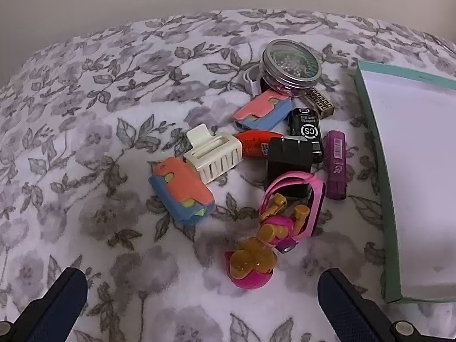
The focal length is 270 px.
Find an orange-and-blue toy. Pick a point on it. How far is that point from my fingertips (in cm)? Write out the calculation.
Where the fingertips would meet: pixel (200, 263), depth: about 13.1 cm
Orange-and-blue toy: pixel (175, 182), depth: about 25.8 cm
Ahead = object depth - fingertip depth = 25.8 - 13.1 = 12.7 cm
Right of the fingertips: about -2.3 cm
Down from the fingertips: about -4.4 cm
Distance = sqrt(ahead^2 + right^2 + down^2) = sqrt(12.7^2 + (-2.3)^2 + (-4.4)^2) = 13.6 cm
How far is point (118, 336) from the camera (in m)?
0.211
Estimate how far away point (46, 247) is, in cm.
27.5
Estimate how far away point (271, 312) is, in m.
0.200
